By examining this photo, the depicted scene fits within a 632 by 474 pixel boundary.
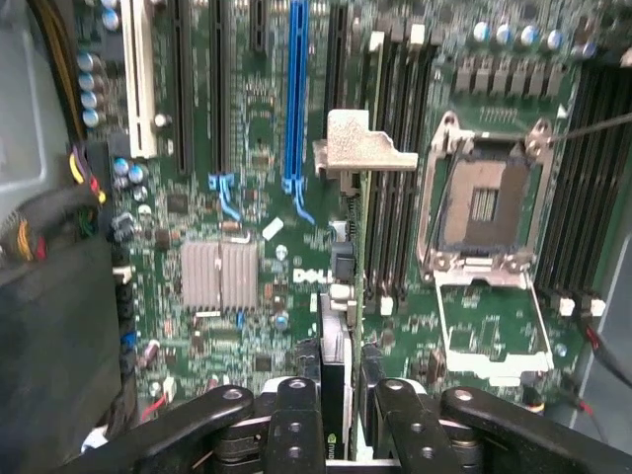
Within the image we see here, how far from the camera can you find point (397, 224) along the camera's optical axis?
23.5cm

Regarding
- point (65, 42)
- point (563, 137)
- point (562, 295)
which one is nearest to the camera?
point (65, 42)

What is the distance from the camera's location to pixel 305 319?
0.828 ft

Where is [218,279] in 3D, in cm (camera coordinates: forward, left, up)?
(23.4, 5.8, -2.3)

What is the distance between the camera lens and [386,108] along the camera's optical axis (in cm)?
21.3

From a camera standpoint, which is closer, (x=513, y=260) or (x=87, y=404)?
(x=87, y=404)

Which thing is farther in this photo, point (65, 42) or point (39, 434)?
point (65, 42)

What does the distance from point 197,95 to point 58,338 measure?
0.137 m

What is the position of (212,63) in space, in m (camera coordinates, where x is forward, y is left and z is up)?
(0.202, 0.053, 0.093)

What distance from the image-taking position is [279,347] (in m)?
0.257

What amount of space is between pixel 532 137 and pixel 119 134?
232 millimetres

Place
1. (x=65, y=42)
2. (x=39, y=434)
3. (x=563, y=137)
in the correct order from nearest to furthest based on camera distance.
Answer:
(x=39, y=434)
(x=65, y=42)
(x=563, y=137)

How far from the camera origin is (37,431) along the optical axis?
153mm

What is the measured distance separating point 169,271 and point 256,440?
6.41 inches

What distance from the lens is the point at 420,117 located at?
0.710ft

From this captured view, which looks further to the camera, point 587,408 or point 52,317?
point 587,408

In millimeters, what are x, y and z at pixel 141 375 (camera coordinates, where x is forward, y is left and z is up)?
(257, 115, -89)

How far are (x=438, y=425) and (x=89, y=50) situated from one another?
0.234 meters

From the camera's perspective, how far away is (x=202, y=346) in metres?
0.253

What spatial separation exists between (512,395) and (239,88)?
275mm

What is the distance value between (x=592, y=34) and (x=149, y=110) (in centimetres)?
24.5

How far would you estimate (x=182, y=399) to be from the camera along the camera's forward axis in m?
0.264

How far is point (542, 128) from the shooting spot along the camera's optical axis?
0.226 metres
